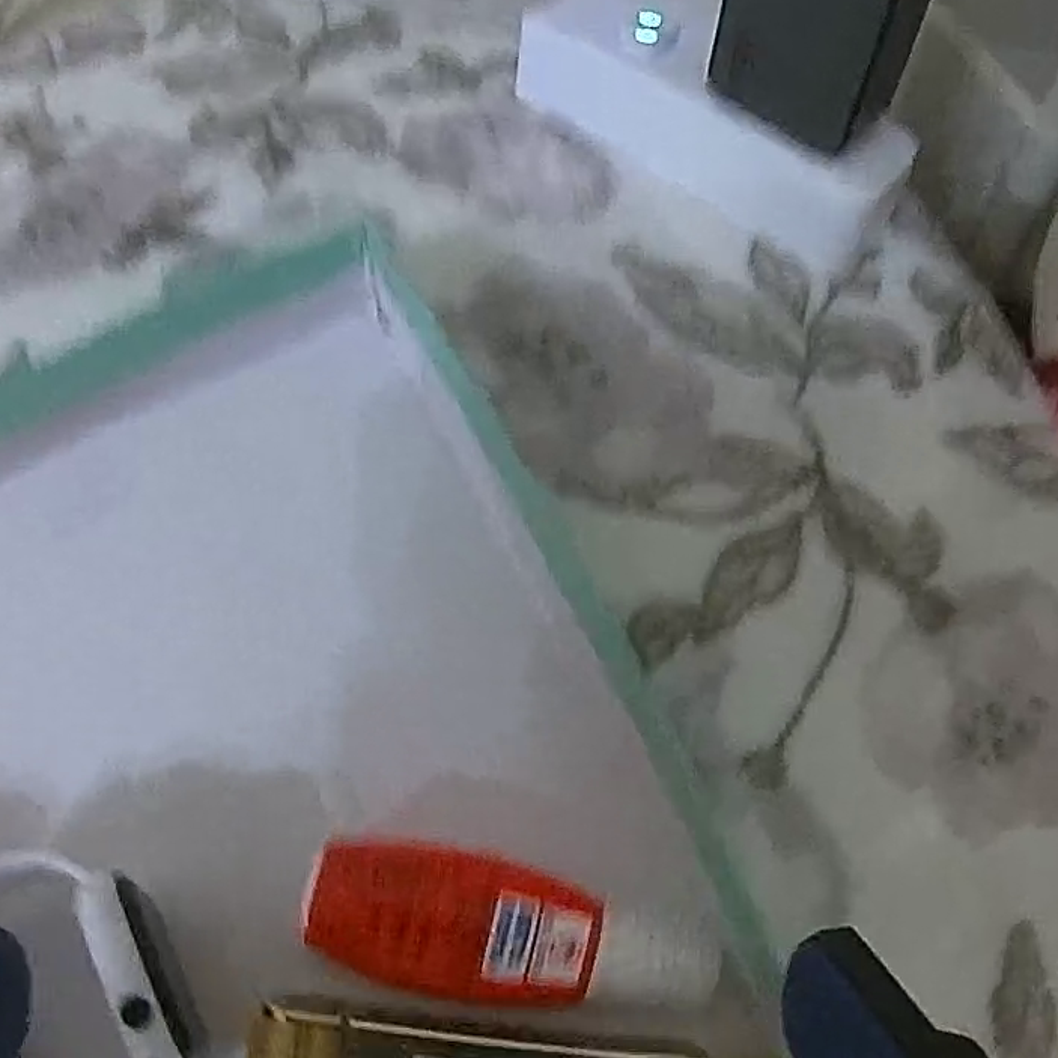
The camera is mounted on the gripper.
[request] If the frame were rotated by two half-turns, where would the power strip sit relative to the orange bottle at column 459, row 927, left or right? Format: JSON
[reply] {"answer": "right"}
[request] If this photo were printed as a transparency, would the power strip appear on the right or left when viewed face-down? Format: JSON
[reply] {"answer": "left"}
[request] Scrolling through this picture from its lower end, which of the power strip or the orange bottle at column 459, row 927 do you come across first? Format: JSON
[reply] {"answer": "the orange bottle"}
